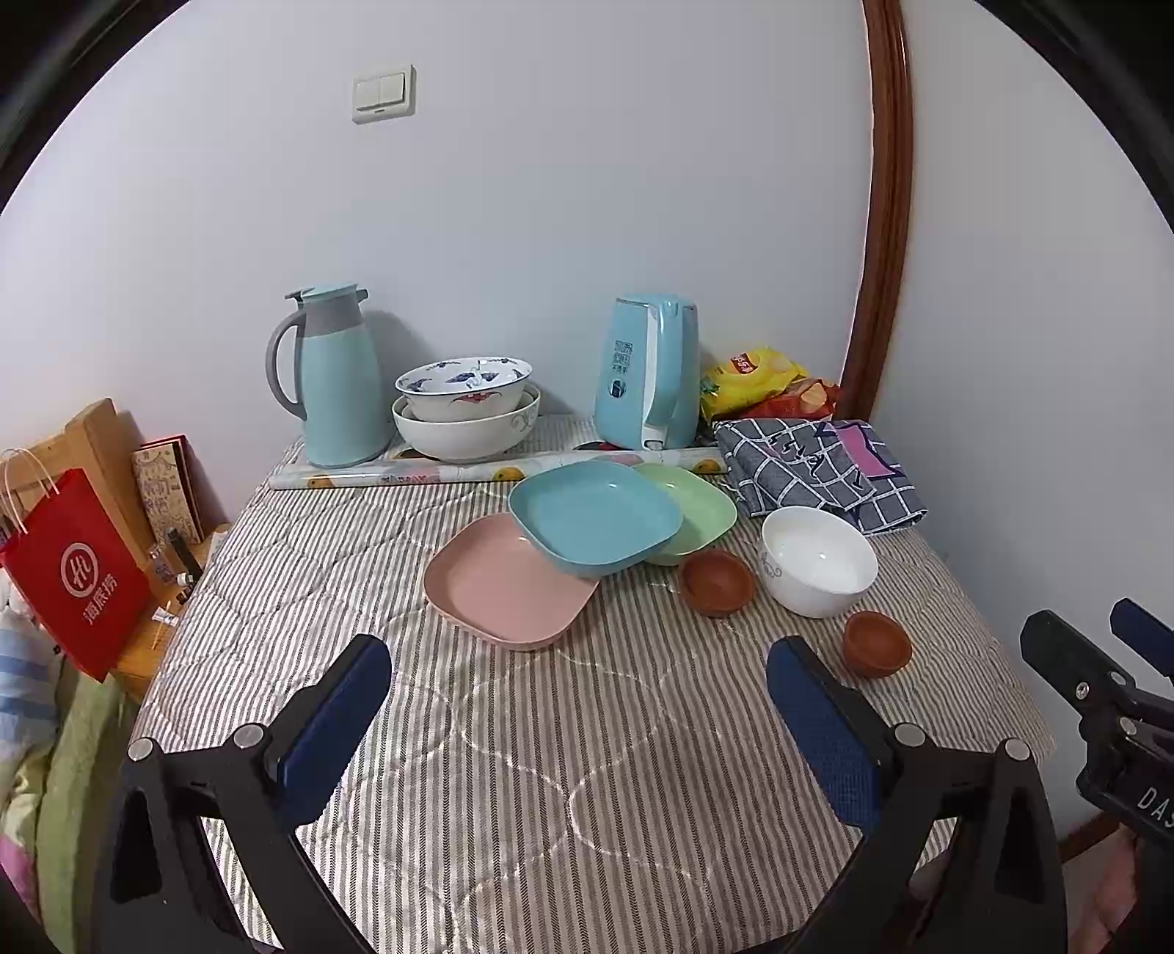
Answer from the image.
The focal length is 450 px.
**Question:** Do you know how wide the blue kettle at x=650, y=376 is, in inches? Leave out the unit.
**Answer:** 5.1

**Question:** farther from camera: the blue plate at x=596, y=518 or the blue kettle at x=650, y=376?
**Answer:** blue kettle

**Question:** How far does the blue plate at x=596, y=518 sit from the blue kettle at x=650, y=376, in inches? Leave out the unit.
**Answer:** 8.1

